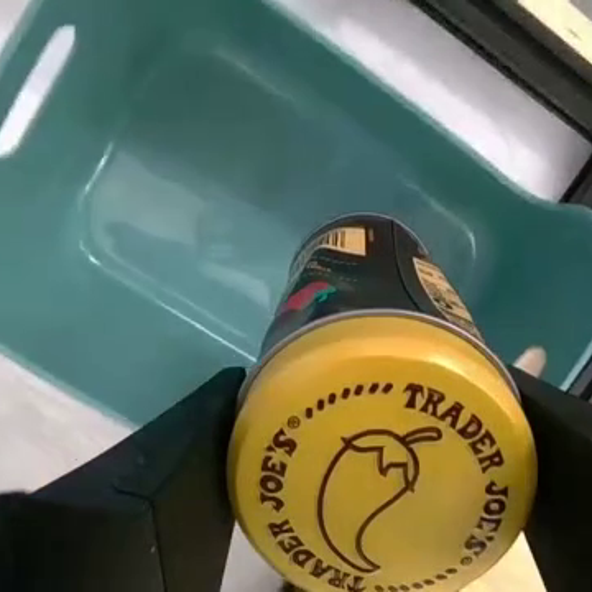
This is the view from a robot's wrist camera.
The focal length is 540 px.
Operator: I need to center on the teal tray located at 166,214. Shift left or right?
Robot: Left.
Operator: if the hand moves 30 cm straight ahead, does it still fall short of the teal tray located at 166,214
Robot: No.
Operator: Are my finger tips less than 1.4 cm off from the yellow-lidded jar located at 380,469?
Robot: No.
